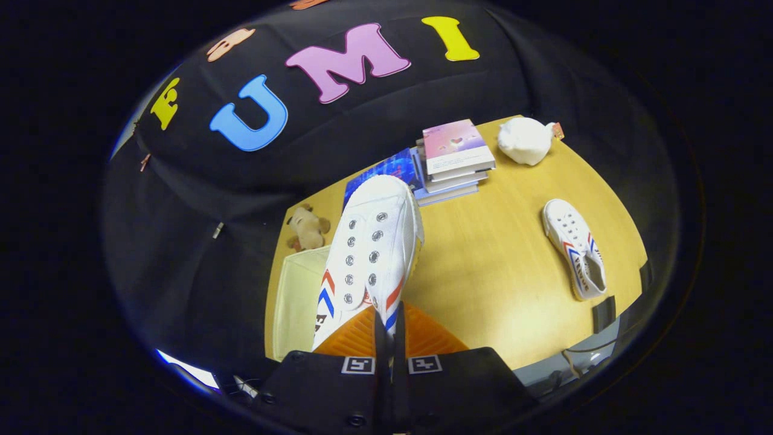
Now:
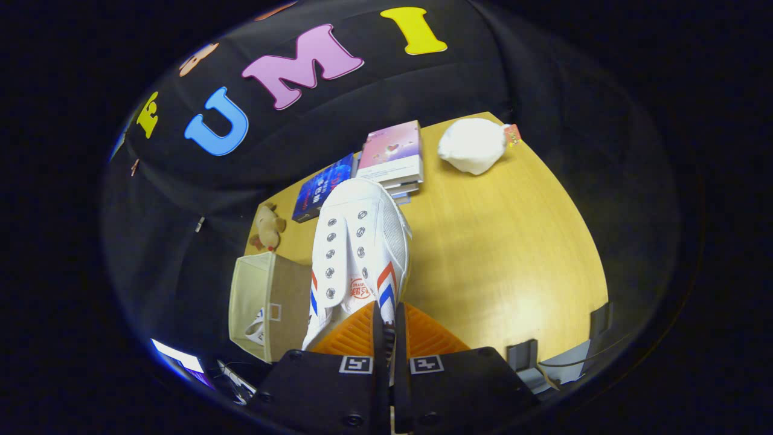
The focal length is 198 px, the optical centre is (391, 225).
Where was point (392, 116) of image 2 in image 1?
[435, 117]
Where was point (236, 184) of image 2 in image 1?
[262, 185]
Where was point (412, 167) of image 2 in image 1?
[485, 155]
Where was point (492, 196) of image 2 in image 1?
[549, 183]
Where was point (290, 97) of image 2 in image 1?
[337, 91]
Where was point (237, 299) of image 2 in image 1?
[284, 306]
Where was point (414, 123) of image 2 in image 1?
[467, 121]
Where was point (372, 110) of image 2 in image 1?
[417, 110]
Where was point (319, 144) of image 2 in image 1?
[361, 142]
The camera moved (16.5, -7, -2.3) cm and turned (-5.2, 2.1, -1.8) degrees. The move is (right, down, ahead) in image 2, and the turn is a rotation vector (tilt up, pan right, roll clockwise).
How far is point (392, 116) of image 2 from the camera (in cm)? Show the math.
Match in image 1: (435, 117)
Lens distortion: too large to triangulate
Estimated depth ~ 65.9 cm
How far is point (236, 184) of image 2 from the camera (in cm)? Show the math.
Match in image 1: (262, 185)
Lens distortion: too large to triangulate
Estimated depth ~ 80.4 cm
